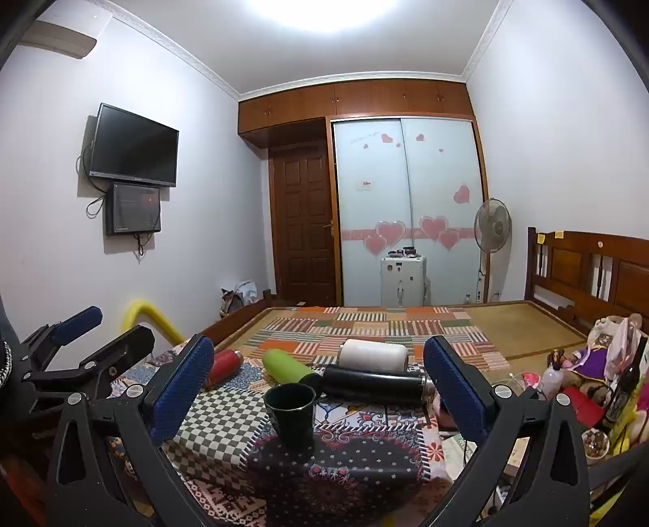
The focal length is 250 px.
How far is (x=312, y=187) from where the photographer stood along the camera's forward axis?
295.6 cm

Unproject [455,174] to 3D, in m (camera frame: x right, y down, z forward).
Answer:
(1.323, -0.902, 2.024)

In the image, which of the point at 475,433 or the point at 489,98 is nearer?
the point at 475,433

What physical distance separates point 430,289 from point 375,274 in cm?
56.7

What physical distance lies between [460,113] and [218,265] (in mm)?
2840

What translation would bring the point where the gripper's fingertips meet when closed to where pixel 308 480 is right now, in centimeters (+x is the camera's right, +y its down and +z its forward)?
(-1.4, 24.9, 11.9)

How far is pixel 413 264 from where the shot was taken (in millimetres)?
1883

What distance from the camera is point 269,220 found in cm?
313.8

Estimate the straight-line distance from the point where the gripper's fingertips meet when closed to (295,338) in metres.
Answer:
1.10

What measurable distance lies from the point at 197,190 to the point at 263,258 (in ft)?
4.61

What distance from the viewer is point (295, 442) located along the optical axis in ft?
0.98

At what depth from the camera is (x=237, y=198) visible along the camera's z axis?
2.49m

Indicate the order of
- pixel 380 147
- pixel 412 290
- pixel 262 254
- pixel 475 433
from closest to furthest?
pixel 475 433 < pixel 412 290 < pixel 380 147 < pixel 262 254

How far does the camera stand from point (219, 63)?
1587 mm

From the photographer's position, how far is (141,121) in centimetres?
105.4

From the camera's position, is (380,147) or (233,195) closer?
(380,147)

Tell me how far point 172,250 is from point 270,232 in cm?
167.5

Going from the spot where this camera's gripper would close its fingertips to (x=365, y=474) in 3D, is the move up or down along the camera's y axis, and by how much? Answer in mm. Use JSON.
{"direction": "down", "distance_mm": 232}

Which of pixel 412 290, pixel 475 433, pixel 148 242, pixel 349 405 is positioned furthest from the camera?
pixel 412 290

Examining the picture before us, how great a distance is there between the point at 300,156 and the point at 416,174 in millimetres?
1504

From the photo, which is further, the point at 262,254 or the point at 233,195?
the point at 262,254

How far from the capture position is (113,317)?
1.03m

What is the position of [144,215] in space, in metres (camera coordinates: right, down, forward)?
(-1.028, -0.319, 1.213)

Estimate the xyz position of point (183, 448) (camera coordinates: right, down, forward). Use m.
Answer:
(-0.218, 0.293, 0.287)

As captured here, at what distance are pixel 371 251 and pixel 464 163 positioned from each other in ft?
4.27

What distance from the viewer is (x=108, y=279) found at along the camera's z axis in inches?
40.04

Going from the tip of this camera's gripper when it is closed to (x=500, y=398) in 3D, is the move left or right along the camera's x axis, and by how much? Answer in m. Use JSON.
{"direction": "right", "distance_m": 0.060}
